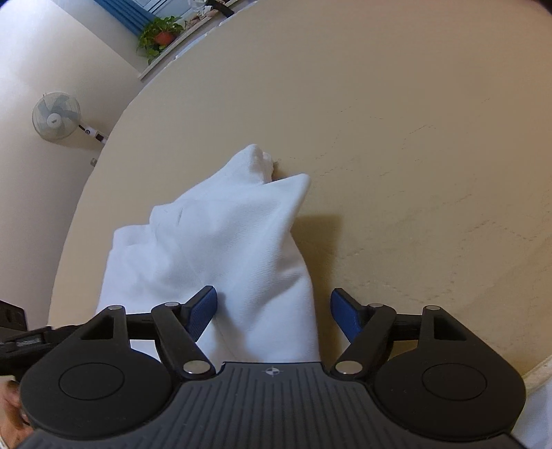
[request] How far off is pixel <327, 318> from whoever took this picture?
[reply] Approximately 14 centimeters
[request] How far do you reckon pixel <118, 127> is from pixel <287, 424>?
[reply] Approximately 146 centimeters
[request] Give me the depth of pixel <118, 127>.
[reply] Approximately 110 centimeters
[request] What depth does the camera see pixel <82, 156> at?
[reply] Approximately 178 centimeters
[request] how far is it pixel <82, 156> to pixel <327, 318>
[reply] Approximately 250 centimeters
[request] How far is pixel <109, 37> from me, looking through this camera?
[reply] Approximately 135 centimeters
[request] How far is it from pixel <396, 119> over to pixel <84, 318>?
[reply] Approximately 55 centimeters
[request] For this image, is pixel <287, 424> less than 2.7 centimeters away from the camera? True or false?
[reply] False
